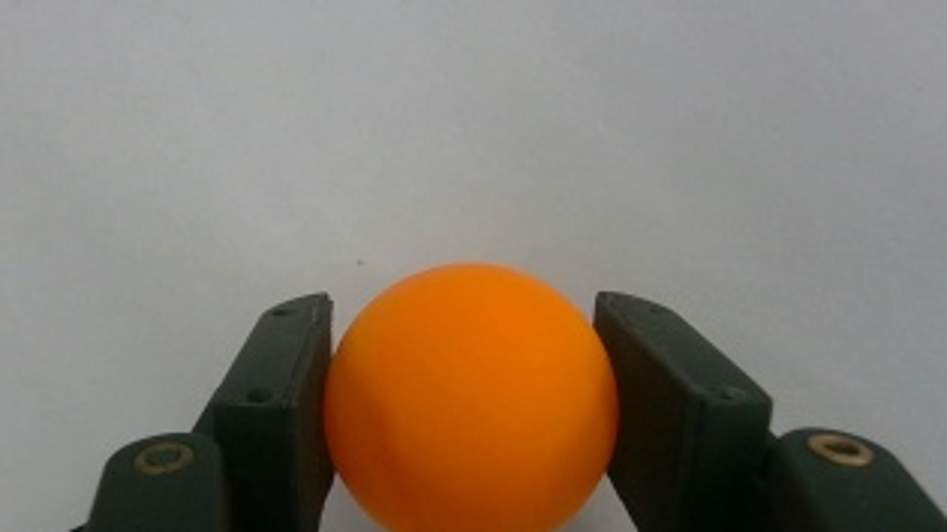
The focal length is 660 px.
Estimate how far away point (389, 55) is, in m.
0.143
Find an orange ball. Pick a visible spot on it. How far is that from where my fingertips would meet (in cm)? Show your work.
Where the fingertips would meet: pixel (468, 398), depth ~ 11.2 cm
Orange ball: pixel (473, 386), depth ~ 8.5 cm
Ahead = object depth - fingertip depth = 8.5 - 11.2 = -2.7 cm
Right of the fingertips ~ -0.1 cm
Down from the fingertips ~ -0.3 cm
Distance = sqrt(ahead**2 + right**2 + down**2) = sqrt((-2.7)**2 + (-0.1)**2 + (-0.3)**2) = 2.7 cm
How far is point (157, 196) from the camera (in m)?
0.142
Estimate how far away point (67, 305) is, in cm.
14.0
